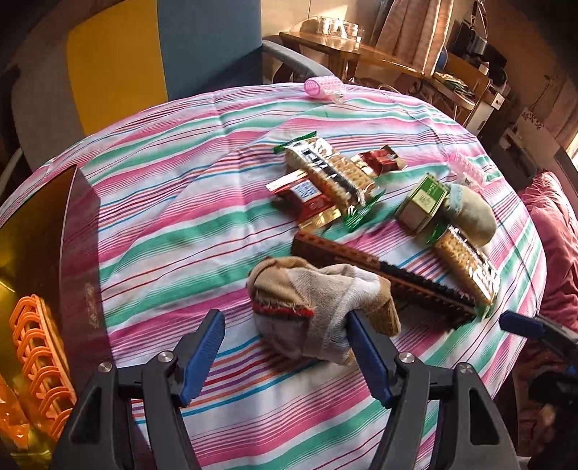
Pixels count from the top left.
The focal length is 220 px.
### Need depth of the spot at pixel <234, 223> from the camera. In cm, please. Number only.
17.7

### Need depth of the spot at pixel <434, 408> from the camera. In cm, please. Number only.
10.4

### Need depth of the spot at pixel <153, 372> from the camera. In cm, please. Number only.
5.6

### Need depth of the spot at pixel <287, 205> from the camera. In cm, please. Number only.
19.4

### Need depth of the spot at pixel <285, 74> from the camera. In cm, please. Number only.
98.3

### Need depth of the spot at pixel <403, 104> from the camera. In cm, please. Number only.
38.1

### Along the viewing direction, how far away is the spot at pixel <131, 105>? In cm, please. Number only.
57.6

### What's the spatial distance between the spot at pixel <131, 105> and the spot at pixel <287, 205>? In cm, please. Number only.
84.1

